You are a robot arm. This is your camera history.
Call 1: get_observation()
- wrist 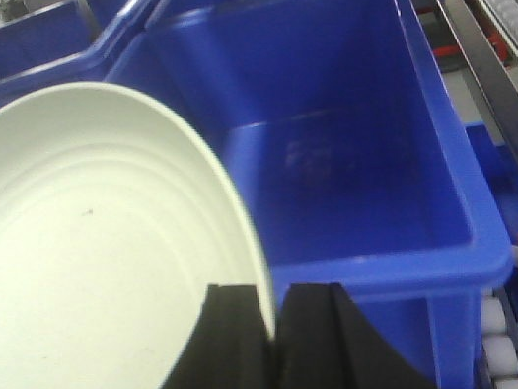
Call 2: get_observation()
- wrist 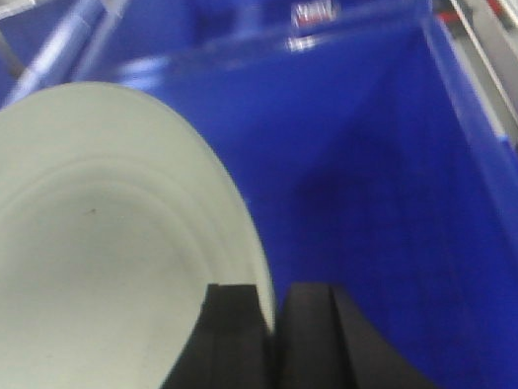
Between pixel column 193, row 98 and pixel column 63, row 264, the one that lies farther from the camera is pixel column 193, row 98.
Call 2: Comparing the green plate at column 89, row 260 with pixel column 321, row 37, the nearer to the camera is the green plate at column 89, row 260.
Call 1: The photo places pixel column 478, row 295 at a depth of 28.1 centimetres.
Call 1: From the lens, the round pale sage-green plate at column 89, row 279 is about 19.0 centimetres away.
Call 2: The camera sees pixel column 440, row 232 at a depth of 44.4 centimetres.
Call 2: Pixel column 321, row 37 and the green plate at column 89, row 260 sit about 30.7 centimetres from each other.
